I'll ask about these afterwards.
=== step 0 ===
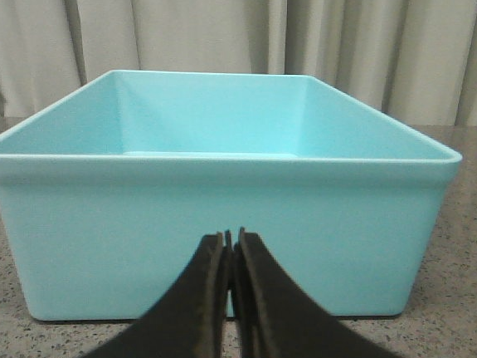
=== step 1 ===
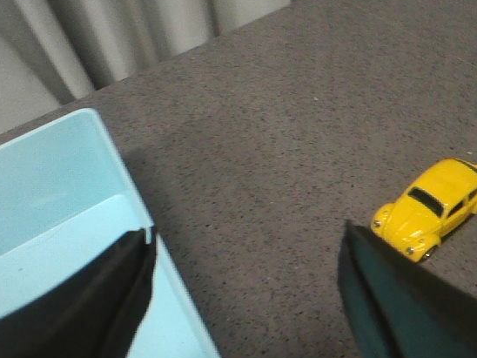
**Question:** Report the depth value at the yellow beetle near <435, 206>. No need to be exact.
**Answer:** 13 in

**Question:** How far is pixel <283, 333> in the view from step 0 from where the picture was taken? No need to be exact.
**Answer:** 3 in

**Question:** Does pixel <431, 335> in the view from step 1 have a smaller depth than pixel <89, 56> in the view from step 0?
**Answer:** yes

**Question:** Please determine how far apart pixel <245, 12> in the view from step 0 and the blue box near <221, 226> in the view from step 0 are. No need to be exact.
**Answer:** 20 in

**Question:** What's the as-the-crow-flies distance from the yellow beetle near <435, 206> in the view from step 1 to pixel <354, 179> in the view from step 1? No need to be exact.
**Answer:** 3 in

